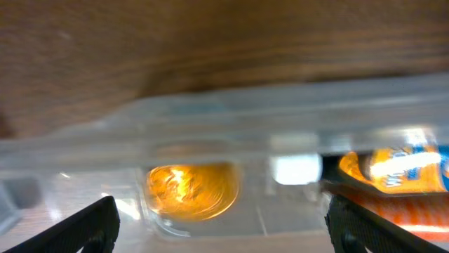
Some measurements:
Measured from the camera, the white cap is 12.2 centimeters away.
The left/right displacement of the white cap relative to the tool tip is 3.9 centimeters right.
